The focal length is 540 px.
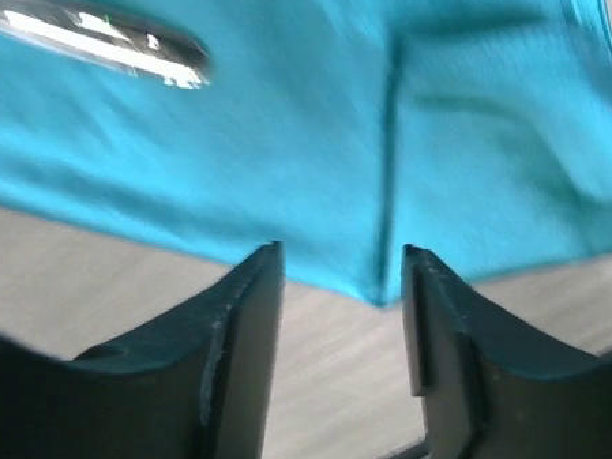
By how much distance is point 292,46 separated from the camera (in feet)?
0.517

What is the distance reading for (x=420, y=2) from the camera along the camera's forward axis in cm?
14.9

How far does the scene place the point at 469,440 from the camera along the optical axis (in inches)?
3.12

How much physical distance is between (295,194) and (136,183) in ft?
0.174

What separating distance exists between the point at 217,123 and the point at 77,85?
0.042 m

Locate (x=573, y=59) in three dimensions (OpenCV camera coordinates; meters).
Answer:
(0.082, -0.053, 0.155)

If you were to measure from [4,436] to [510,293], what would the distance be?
21.0cm

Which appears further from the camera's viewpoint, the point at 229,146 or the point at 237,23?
the point at 229,146

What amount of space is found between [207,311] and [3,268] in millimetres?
146

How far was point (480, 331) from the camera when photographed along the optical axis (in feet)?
0.281

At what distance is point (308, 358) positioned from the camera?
24.2 cm

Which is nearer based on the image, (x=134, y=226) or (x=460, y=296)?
(x=460, y=296)

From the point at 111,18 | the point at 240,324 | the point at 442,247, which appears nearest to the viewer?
the point at 240,324

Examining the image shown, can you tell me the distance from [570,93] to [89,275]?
0.183 m

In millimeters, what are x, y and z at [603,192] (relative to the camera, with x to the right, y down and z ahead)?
(104, -13, 177)

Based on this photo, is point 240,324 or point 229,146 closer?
point 240,324

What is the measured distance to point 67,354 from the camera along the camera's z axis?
0.775 feet

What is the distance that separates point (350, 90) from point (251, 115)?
0.033 meters

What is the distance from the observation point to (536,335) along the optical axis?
0.274 feet

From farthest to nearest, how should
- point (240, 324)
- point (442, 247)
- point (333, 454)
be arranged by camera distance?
point (333, 454)
point (442, 247)
point (240, 324)

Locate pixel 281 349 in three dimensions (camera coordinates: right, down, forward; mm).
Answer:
(-10, 52, 237)

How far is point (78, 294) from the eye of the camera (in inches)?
8.53

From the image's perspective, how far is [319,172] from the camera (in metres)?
0.182
